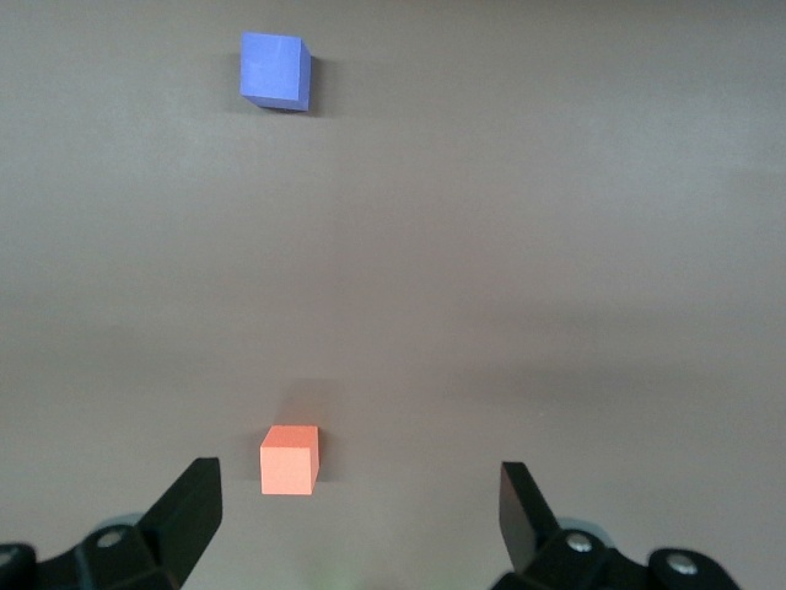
How wide do my fingers need to spread to hold the orange block? Use centimetres. Answer: A gripper closing on the orange block needs an opening of about 7.2 cm.
Please report the distance between the lens and the orange block. Use centimetres. Answer: The orange block lies at roughly 56.6 cm from the camera.
